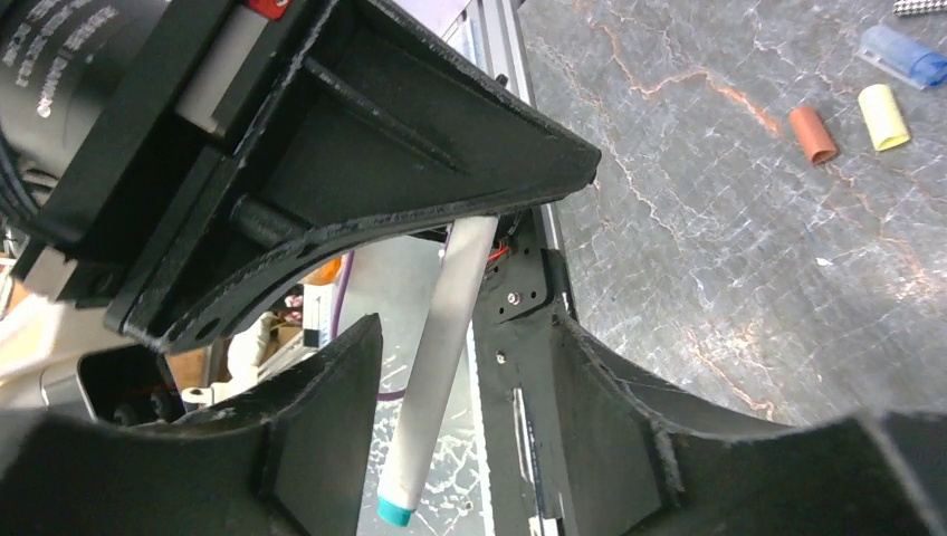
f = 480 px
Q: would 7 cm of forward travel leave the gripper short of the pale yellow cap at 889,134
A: yep
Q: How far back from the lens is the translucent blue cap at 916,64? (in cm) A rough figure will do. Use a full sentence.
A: Measured from the camera, the translucent blue cap at 916,64 is 22 cm away.
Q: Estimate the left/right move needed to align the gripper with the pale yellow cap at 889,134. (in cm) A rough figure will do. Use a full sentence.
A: The left/right displacement of the pale yellow cap at 889,134 relative to the tool tip is 20 cm to the right.
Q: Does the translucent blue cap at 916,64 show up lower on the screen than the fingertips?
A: Nope.
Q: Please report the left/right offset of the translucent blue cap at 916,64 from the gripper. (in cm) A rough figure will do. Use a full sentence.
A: Measured sideways from the fingers, the position of the translucent blue cap at 916,64 is 21 cm to the right.
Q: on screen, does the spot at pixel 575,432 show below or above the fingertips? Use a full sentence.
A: In the picture, the spot at pixel 575,432 is below the fingertips.
